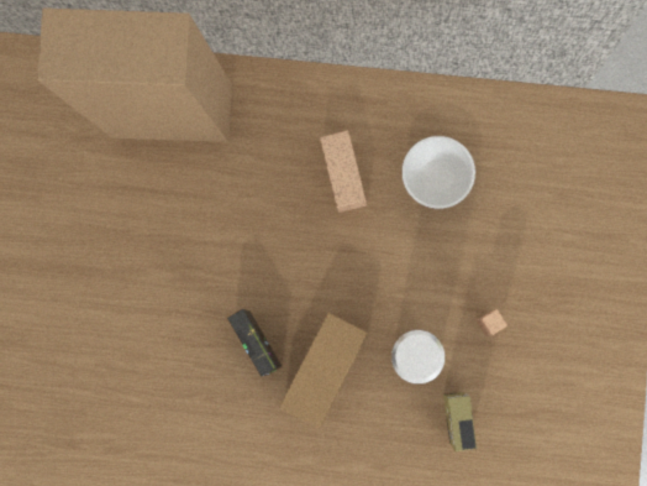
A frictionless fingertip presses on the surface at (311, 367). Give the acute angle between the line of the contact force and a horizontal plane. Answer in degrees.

90

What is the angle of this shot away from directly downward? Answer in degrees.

8

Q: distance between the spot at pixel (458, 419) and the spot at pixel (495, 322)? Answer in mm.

112

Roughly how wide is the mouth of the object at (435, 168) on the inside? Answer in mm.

77

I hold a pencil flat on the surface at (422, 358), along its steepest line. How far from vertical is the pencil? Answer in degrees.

90

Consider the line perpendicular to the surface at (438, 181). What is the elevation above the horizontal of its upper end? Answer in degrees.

90

